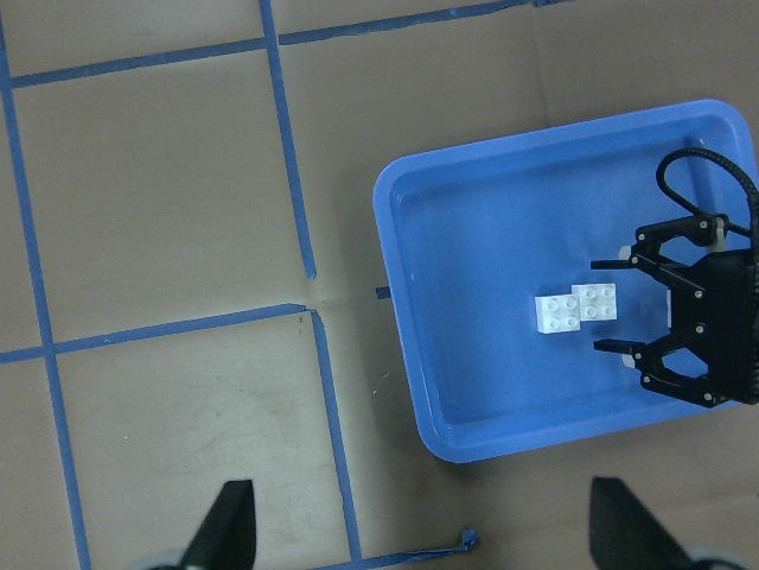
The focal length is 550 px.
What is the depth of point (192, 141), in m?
0.493
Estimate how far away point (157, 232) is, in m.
0.492
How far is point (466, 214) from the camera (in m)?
0.499
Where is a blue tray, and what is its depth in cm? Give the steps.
Position in the image: (491, 225)
Edges: (553, 128), (613, 430)
Size in pixels = √((613 − 553)² + (430 − 128)²) = 308 px
Real size ≈ 26.5 cm
Depth = focal length × real size ÷ size in pixels = 550 × 26.5 ÷ 308 = 47.3 cm
